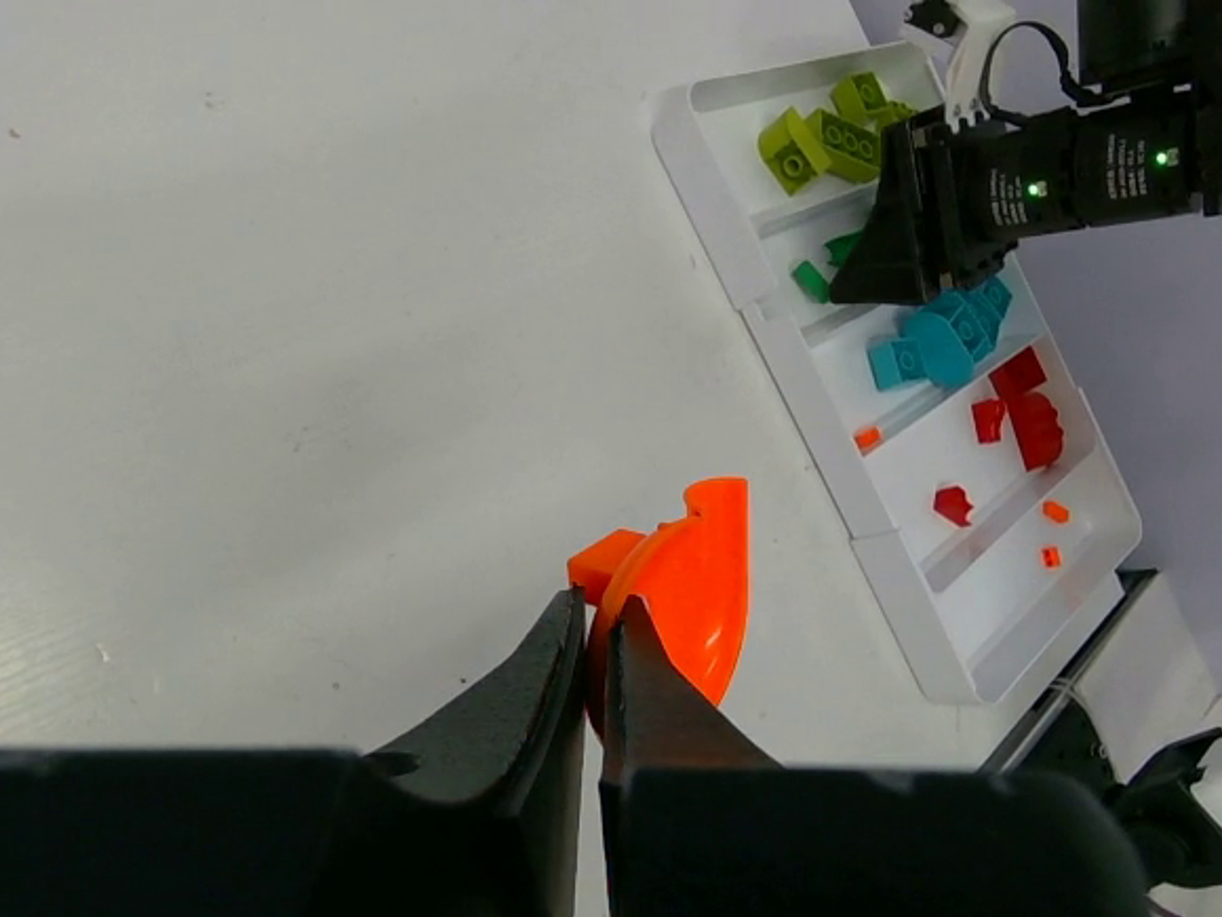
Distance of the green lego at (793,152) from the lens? 22.0 inches
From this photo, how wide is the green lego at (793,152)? 1.4 inches
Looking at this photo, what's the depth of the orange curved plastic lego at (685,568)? 6.0 inches
